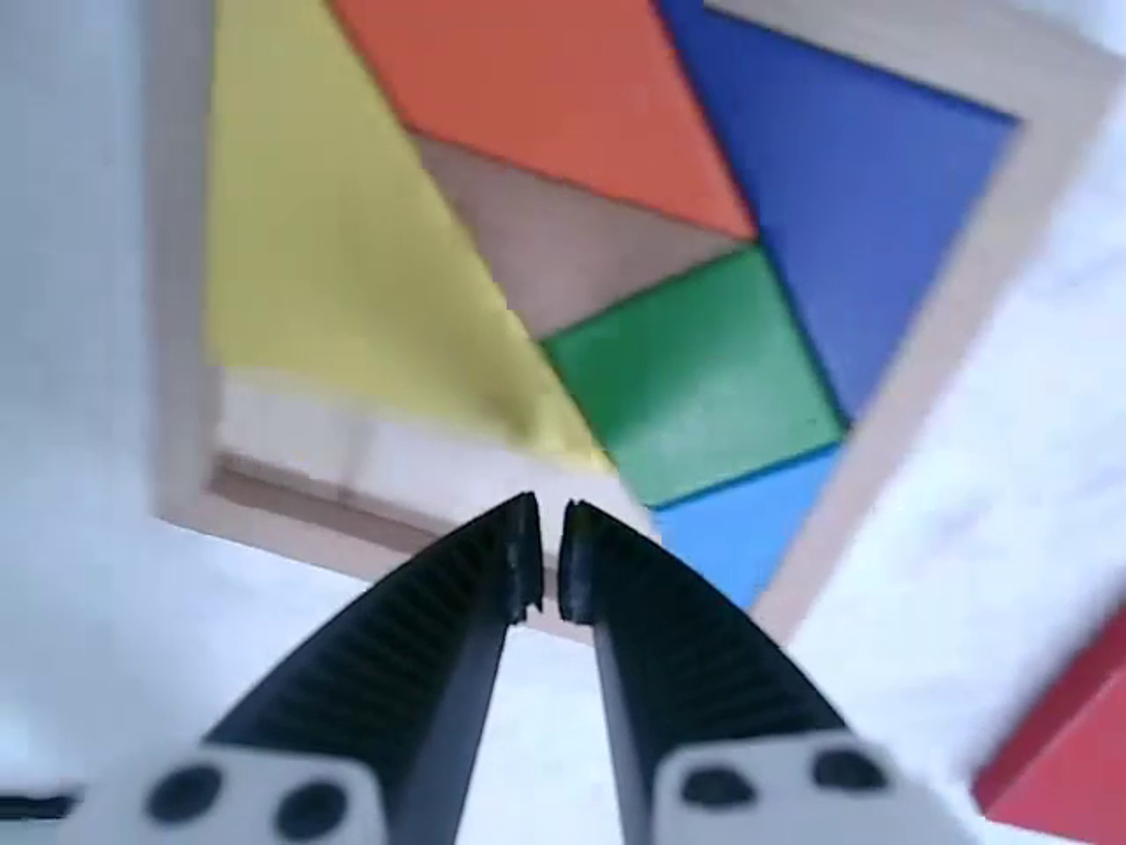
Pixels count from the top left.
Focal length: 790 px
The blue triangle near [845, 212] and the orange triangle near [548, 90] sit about 4.7 cm from each other.
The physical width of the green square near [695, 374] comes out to 3.9 cm.
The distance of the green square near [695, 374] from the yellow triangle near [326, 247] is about 6.5 cm.
